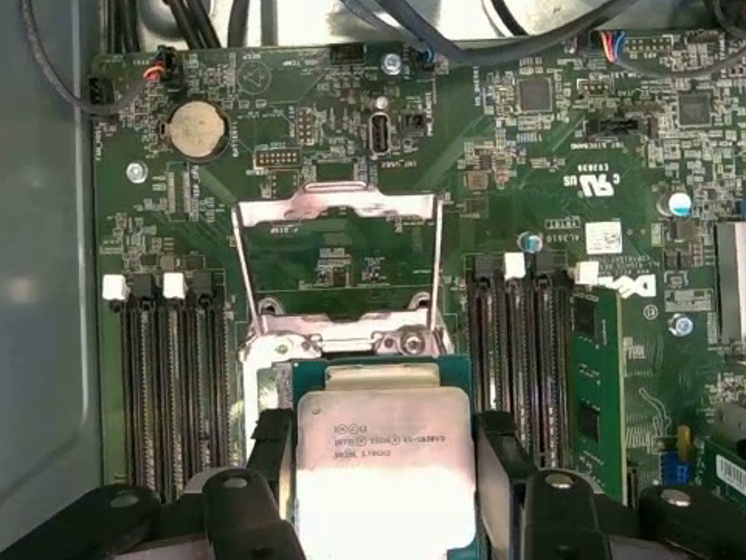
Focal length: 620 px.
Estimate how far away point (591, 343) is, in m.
0.200
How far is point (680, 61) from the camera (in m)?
0.224
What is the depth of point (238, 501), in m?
0.101
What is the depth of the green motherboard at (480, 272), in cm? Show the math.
Physical size ≈ 21.8 cm
Opposite edges: (100, 277), (719, 270)
Apparent size = √((719 − 100)² + (277 − 270)²) = 619 px
Depth = focal length × physical size / apparent size = 620 × 21.8 / 619 = 21.8 cm
